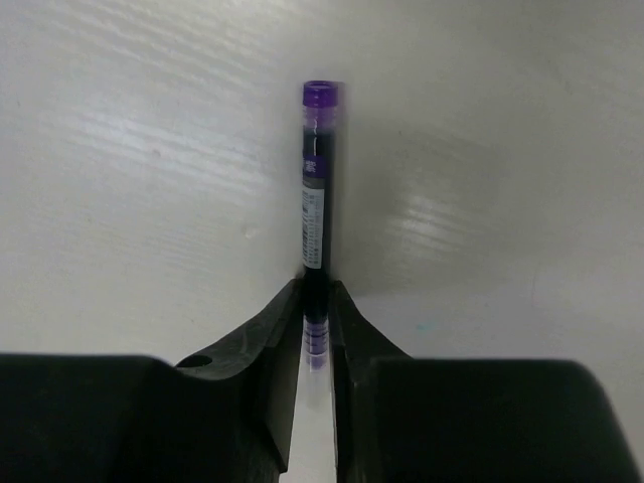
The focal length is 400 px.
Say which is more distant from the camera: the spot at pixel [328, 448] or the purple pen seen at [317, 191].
the spot at pixel [328, 448]

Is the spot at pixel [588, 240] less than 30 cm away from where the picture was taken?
yep

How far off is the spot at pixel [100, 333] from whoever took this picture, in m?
about 0.17 m

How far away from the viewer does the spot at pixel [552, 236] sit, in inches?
about 5 in

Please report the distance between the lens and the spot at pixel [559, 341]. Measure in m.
about 0.16 m

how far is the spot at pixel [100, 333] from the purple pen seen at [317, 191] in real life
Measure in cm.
about 12 cm

